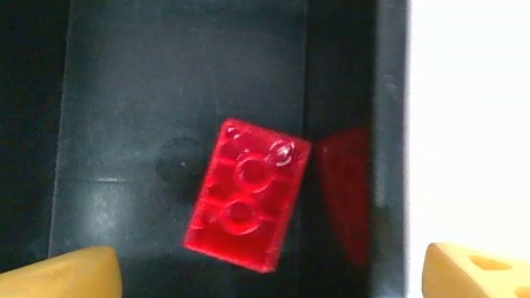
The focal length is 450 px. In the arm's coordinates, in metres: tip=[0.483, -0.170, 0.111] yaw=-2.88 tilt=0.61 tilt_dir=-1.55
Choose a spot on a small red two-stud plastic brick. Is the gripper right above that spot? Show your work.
Small red two-stud plastic brick: at (244, 208)
Spot straight below the gripper: (244, 225)
Error right in the image ≈ 0.000 m
Error up in the image ≈ 0.006 m
Image right, in the arm's axes = (cos(yaw), sin(yaw)) = (cos(-2.88), sin(-2.88)) = (-0.966, -0.259)
Image up, in the arm's axes = (-sin(yaw), cos(yaw)) = (0.259, -0.966)
Move = error right × image right + error up × image up = 0.000 × (-0.966, -0.259) + 0.006 × (0.259, -0.966) = (0.002, -0.006) m
New position = tip + move = (0.483, -0.170) + (0.002, -0.006) = (0.485, -0.176) m
Distance to move = √(0.002² + (-0.006)²) = 0.006 m
Lined up (within 0.02 m)? 0.006 < 0.02, so yes
